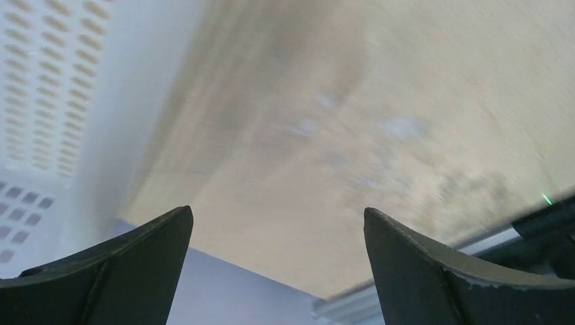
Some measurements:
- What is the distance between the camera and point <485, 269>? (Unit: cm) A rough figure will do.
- Approx. 7 cm
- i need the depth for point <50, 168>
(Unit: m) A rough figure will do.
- Approx. 0.23 m
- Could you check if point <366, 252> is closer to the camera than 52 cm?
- Yes
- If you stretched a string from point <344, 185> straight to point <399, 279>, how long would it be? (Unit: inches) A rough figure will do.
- Approx. 5 in
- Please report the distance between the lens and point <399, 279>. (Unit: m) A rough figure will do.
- Approx. 0.10 m
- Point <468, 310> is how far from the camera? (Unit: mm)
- Approx. 61 mm
